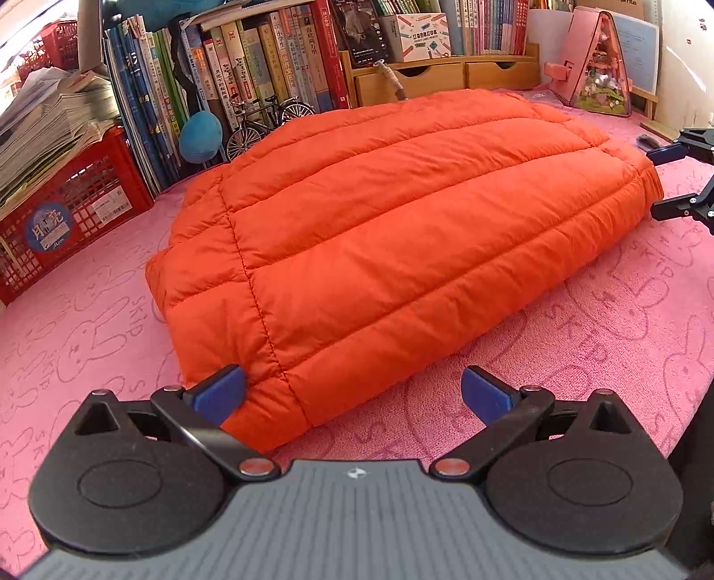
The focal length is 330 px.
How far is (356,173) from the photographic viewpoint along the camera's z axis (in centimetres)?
19.5

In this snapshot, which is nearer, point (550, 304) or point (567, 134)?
point (550, 304)

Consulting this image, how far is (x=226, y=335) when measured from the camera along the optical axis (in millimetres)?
147

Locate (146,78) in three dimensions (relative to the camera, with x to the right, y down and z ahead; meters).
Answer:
(-0.296, -0.298, 0.331)

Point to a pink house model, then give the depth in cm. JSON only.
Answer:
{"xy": [598, 67], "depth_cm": 43.0}

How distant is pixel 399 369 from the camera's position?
0.496 feet

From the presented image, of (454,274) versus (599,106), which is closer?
(454,274)

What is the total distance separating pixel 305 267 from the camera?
0.164m

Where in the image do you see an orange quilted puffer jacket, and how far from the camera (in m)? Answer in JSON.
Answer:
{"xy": [379, 214], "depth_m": 0.182}

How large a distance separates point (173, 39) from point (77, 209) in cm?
29.1

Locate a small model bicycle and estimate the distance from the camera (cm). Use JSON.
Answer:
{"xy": [263, 121], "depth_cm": 48.1}

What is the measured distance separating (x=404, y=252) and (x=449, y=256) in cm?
2.2

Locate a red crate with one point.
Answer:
[67, 210]

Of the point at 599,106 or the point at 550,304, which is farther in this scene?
the point at 599,106

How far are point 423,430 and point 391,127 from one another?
0.678 feet

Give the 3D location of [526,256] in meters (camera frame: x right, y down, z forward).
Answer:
(0.092, -0.018, 0.162)

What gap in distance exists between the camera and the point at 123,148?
14.07 inches

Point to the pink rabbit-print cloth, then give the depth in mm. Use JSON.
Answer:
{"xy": [89, 312], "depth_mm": 270}

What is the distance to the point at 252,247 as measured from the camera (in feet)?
0.583

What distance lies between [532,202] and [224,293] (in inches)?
7.07

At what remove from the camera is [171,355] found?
0.702 feet

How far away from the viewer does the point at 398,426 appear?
0.160 metres
